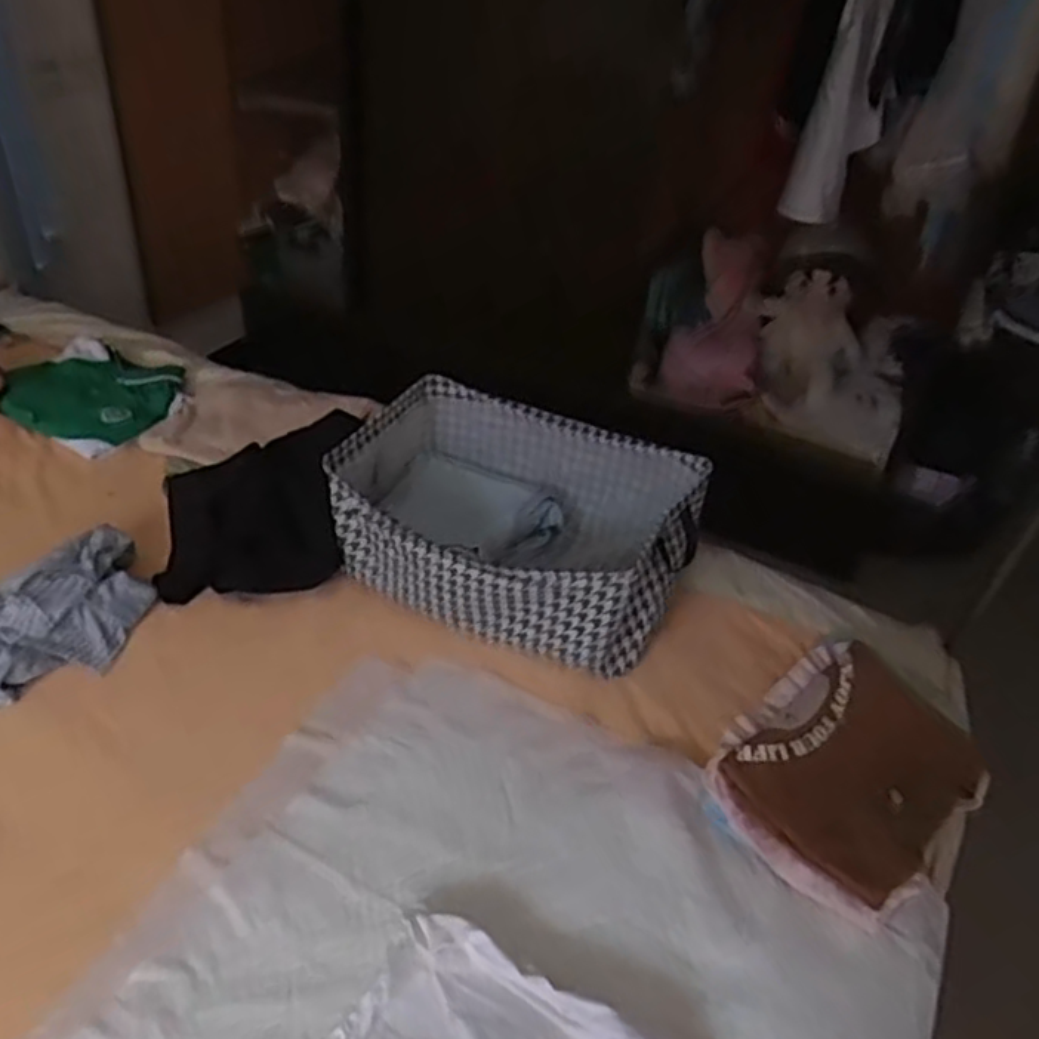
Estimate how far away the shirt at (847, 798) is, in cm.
111.2
